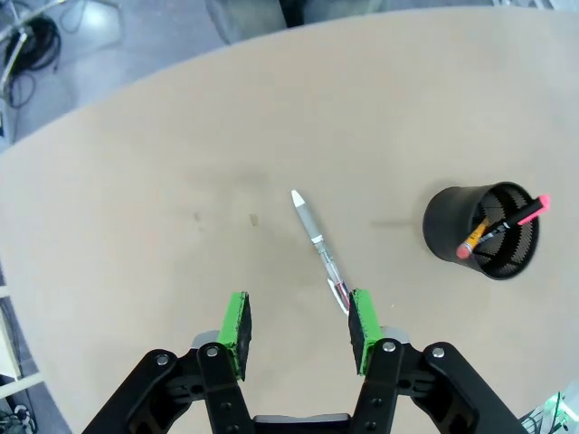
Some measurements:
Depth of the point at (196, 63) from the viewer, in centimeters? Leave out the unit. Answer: 31.5
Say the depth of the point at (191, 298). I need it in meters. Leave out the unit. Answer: 0.326
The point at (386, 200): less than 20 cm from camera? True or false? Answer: False.
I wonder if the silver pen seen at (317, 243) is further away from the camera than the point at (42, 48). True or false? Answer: False.
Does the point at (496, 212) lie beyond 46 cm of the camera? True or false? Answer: False.
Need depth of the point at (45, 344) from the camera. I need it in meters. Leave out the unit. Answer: 0.330
